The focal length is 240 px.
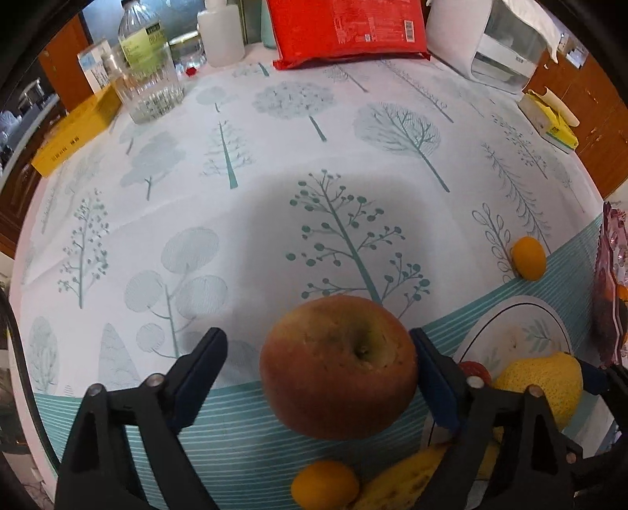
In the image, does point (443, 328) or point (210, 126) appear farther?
point (210, 126)

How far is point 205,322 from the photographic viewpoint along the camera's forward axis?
0.132 m

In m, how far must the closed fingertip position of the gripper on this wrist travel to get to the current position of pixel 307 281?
0.028

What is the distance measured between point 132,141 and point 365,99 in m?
0.270

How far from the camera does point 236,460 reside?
10.3cm

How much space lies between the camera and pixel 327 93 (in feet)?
0.701

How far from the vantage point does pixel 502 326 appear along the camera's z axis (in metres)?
0.132

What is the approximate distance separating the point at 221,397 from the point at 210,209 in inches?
4.91

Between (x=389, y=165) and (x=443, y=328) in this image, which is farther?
(x=389, y=165)

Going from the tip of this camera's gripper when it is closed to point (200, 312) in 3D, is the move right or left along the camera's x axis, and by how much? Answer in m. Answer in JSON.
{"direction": "left", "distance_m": 0.068}

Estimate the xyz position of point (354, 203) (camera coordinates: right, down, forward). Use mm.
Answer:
(29, -44, 162)

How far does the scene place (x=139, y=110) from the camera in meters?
0.189

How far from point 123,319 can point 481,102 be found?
50.9cm

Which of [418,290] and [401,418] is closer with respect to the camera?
[401,418]

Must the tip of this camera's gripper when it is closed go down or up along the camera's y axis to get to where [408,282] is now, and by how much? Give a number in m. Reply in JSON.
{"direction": "up", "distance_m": 0.024}

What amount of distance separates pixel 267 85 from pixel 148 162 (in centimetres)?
15.9

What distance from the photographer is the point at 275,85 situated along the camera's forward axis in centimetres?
22.1

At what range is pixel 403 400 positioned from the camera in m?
0.077

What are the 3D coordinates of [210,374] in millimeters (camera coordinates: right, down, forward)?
(-43, 47, 89)

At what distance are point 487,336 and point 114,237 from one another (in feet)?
0.974

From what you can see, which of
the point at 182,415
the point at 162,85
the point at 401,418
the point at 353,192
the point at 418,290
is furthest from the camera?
the point at 162,85

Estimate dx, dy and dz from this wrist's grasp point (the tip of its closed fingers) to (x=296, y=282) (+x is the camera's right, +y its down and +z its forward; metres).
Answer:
(-0.009, -0.025, 0.011)

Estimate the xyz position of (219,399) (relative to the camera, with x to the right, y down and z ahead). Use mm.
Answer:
(-54, 77, 116)

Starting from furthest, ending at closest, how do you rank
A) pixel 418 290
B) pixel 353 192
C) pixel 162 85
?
1. pixel 162 85
2. pixel 353 192
3. pixel 418 290

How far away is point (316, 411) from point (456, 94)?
16.05 inches

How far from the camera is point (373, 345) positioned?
3.29 inches

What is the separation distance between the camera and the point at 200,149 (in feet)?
0.594
